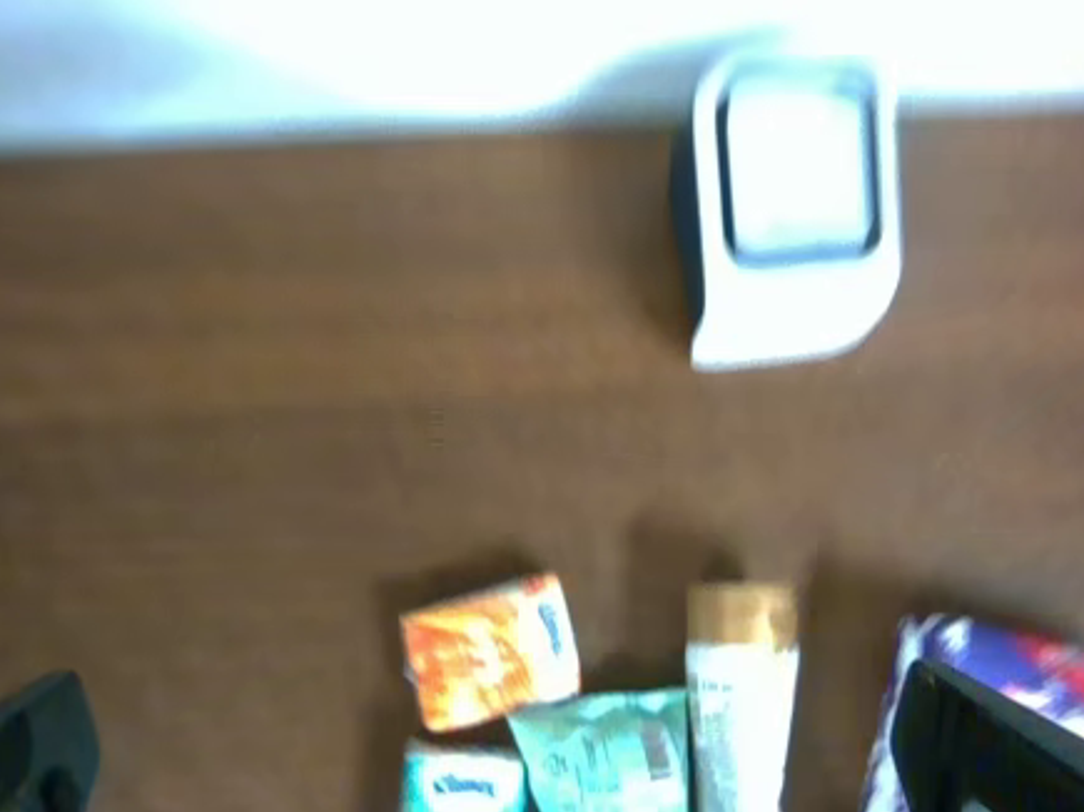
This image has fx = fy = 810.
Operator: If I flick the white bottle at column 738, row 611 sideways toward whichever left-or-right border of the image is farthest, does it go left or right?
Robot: left
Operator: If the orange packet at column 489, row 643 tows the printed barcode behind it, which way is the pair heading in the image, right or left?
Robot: left
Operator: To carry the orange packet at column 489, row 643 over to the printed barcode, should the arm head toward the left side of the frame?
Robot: no
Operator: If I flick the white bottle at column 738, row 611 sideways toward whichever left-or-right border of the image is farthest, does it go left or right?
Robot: left
